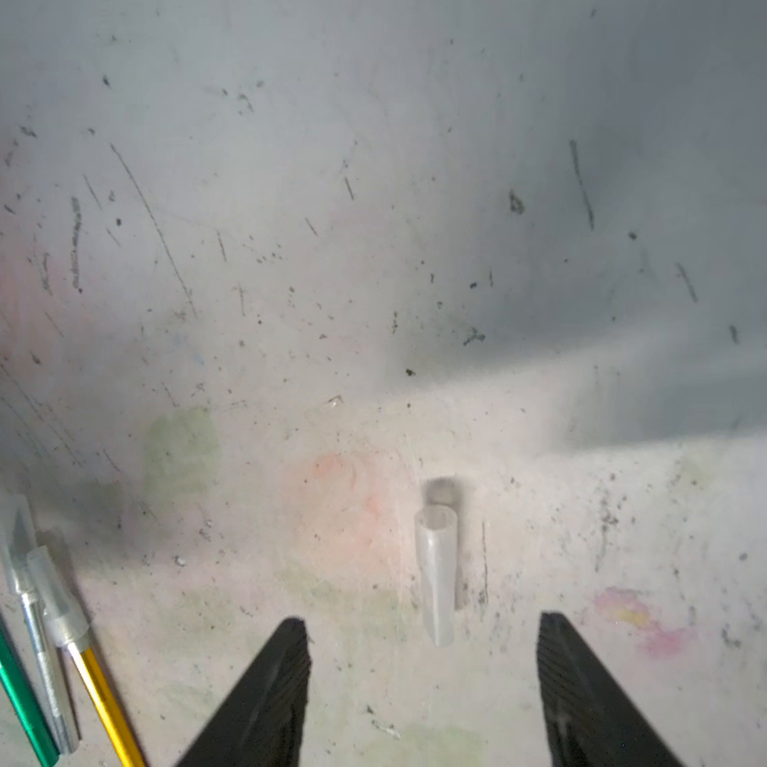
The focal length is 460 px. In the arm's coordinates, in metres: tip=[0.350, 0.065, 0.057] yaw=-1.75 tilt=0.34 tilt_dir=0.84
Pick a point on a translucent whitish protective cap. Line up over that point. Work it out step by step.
Translucent whitish protective cap: at (63, 615)
Going straight down, the gripper lands at: (459, 509)
Gap right in the picture ~ -0.172 m
Gap up in the picture ~ -0.077 m
Picture right, in the arm's axes = (cos(yaw), sin(yaw)) = (cos(-1.75), sin(-1.75)) = (-0.178, -0.984)
Picture up, in the arm's axes = (-sin(yaw), cos(yaw)) = (0.984, -0.178)
Move = gap right * picture right + gap up * picture up = -0.172 * (-0.178, -0.984) + (-0.077) * (0.984, -0.178) = (-0.045, 0.183) m
Goal = tip + move = (0.350, 0.065) + (-0.045, 0.183) = (0.305, 0.248) m
Length of the move = sqrt((-0.045)**2 + 0.183**2) = 0.188 m
Lined up before the move (within 0.02 m)? 0.188 >= 0.02, so no
